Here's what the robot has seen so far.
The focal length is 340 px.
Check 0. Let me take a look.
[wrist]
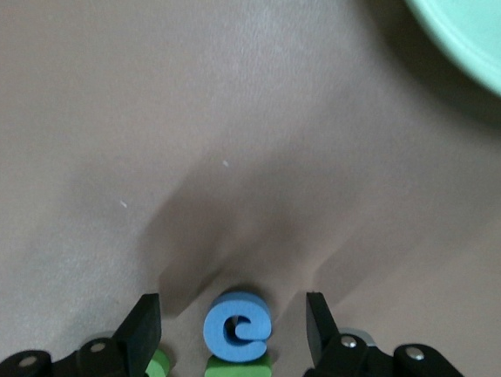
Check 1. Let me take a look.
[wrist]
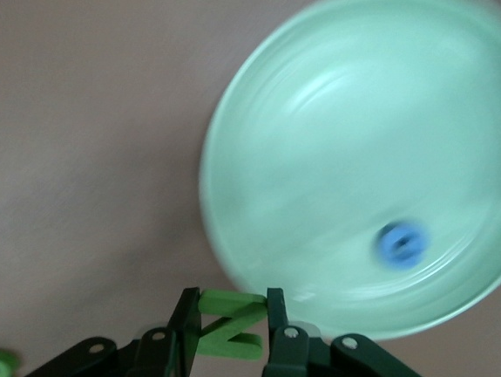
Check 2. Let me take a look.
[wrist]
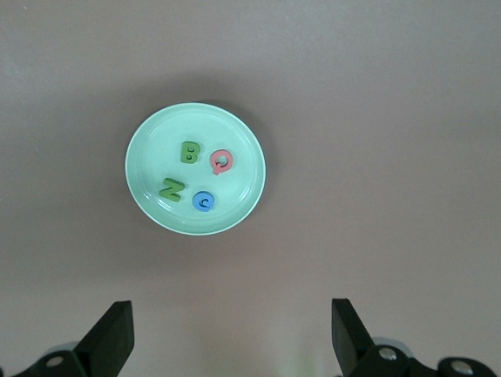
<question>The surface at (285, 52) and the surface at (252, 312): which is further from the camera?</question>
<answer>the surface at (252, 312)</answer>
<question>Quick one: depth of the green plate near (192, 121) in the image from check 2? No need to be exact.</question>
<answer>about 19 inches</answer>
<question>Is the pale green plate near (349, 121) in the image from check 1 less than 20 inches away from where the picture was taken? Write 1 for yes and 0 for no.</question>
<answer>1</answer>
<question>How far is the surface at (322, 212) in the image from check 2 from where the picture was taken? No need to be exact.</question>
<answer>about 21 inches</answer>
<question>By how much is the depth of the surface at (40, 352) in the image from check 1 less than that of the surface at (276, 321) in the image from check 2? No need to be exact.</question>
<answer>15 inches</answer>
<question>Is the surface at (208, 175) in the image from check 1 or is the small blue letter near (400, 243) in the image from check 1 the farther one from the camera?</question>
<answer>the small blue letter near (400, 243) in the image from check 1</answer>
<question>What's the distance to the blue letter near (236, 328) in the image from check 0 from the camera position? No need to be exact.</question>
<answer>about 6 inches</answer>
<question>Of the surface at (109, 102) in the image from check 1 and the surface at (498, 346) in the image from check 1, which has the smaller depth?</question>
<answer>the surface at (109, 102) in the image from check 1</answer>
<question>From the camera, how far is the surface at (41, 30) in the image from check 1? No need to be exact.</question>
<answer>about 7 inches</answer>
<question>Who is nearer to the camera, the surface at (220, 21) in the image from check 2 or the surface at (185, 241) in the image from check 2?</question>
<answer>the surface at (220, 21) in the image from check 2</answer>
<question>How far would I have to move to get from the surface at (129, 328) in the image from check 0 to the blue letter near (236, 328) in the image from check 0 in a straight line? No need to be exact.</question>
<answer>about 2 inches</answer>
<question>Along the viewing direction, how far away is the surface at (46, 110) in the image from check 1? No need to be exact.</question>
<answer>about 8 inches</answer>
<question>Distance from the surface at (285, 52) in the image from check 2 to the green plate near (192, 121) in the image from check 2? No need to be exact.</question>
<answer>about 6 inches</answer>
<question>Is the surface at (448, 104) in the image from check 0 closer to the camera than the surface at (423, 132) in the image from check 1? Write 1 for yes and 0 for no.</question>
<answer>1</answer>
